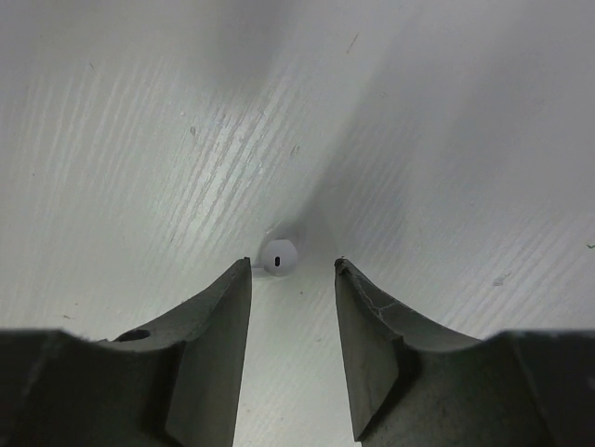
Operator: Where along the depth axis is the point at (x=365, y=155), counting from the camera? [mm]
Robot: 141 mm
Operator: Where along the depth axis is the point at (x=112, y=63), counting from the camera? [mm]
Robot: 143 mm
Operator: Where along the depth axis is the point at (x=86, y=238), counting from the camera? [mm]
Robot: 169 mm
Operator: Where along the depth axis is the point at (x=591, y=221), counting from the camera? [mm]
Robot: 136 mm
Operator: Where along the depth axis is the point at (x=473, y=270), counting from the camera? [mm]
Robot: 148 mm
Operator: Where along the depth axis is the point at (x=278, y=386), counting from the camera? [mm]
Robot: 179 mm
Operator: depth of the point at (x=367, y=236)
[mm]
Robot: 150 mm
